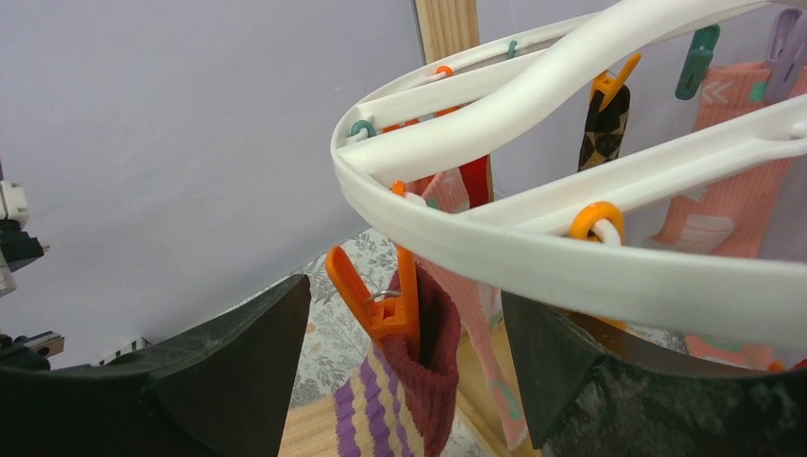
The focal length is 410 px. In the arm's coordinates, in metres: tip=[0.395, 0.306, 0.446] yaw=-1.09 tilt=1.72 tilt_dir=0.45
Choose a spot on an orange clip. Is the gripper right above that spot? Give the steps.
Orange clip: pixel (387, 316)
Where the gripper would land: (405, 283)
Offset right in the picture ≈ -0.013 m
Offset up in the picture ≈ 0.003 m
Picture right, in the arm's axes = (cos(yaw), sin(yaw)) = (cos(-1.09), sin(-1.09)) = (0.462, -0.887)
Picture up, in the arm's axes = (-sin(yaw), cos(yaw)) = (0.887, 0.462)
Move = offset right × picture right + offset up × picture up = -0.013 × (0.462, -0.887) + 0.003 × (0.887, 0.462) = (-0.003, 0.013) m
Goal = tip + move = (0.395, 0.306) + (-0.003, 0.013) = (0.392, 0.319) m
Distance to move = √((-0.003)² + 0.013²) = 0.013 m
Lined up (within 0.02 m)? 0.013 < 0.02, so yes
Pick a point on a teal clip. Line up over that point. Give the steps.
Teal clip: pixel (360, 124)
Where the gripper would land: (405, 283)
Offset right in the picture ≈ -0.020 m
Offset up in the picture ≈ 0.095 m
Picture right, in the arm's axes = (cos(yaw), sin(yaw)) = (cos(-1.09), sin(-1.09)) = (0.462, -0.887)
Picture up, in the arm's axes = (-sin(yaw), cos(yaw)) = (0.887, 0.462)
Move = offset right × picture right + offset up × picture up = -0.020 × (0.462, -0.887) + 0.095 × (0.887, 0.462) = (0.075, 0.062) m
Goal = tip + move = (0.395, 0.306) + (0.075, 0.062) = (0.470, 0.368) m
Distance to move = √(0.075² + 0.062²) = 0.097 m
Lined up already (within 0.02 m)? 0.097 ≥ 0.02, so no
